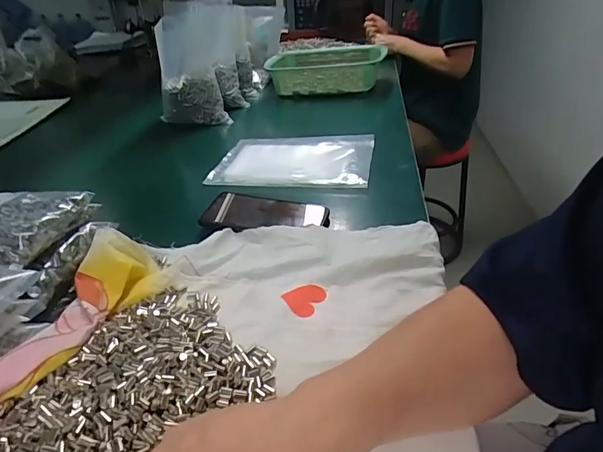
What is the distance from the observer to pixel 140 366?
13.92 inches

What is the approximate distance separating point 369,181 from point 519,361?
37.8 cm

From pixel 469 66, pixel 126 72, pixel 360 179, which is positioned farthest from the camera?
pixel 126 72

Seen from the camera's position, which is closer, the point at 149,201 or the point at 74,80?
the point at 149,201

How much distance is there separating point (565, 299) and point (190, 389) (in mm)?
274

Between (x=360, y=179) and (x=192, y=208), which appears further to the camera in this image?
(x=192, y=208)

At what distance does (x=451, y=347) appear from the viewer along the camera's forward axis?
0.965 ft

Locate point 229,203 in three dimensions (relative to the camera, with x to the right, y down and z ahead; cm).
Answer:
(-9.9, -3.0, 58.5)

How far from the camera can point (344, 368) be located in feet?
0.909

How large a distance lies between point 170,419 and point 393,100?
0.868 meters

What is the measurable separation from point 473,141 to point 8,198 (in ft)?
4.341

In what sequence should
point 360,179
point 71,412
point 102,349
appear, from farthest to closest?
point 360,179
point 102,349
point 71,412

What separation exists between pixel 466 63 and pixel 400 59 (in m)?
0.183

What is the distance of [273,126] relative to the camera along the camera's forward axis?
3.746 ft

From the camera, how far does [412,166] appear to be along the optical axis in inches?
27.23

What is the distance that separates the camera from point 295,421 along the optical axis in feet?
0.796

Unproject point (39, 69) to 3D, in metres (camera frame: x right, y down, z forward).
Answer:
(-0.722, -0.432, 1.163)

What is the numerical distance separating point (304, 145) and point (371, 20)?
74.1 centimetres

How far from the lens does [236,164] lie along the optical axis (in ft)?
2.412

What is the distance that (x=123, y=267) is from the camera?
0.446 m

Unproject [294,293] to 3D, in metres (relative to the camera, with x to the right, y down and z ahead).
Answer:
(-0.007, 0.070, 0.443)

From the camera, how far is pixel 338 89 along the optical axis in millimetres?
1035

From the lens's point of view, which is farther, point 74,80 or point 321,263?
point 74,80
